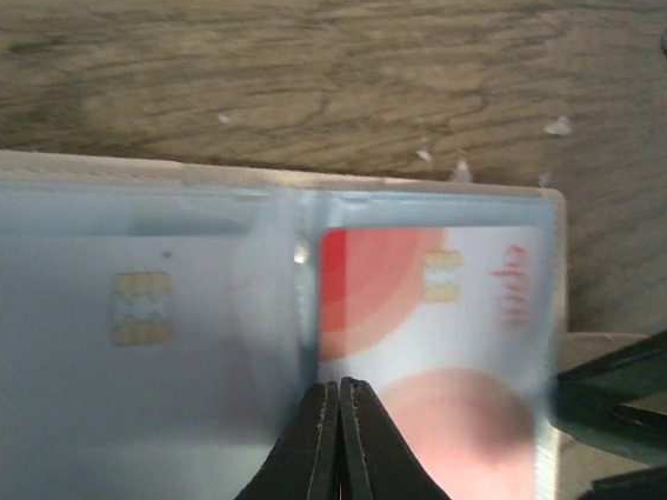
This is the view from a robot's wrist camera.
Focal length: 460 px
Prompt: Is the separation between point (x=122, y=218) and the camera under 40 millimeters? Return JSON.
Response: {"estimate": false}

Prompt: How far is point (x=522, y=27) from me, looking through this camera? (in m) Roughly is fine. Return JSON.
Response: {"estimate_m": 0.12}

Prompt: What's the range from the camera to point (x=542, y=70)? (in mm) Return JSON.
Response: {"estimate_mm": 126}

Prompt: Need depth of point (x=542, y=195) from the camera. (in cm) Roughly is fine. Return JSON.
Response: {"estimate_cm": 13}

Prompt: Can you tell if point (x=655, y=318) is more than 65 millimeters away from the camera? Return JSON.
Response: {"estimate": true}

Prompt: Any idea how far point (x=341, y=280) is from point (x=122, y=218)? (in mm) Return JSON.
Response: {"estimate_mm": 42}

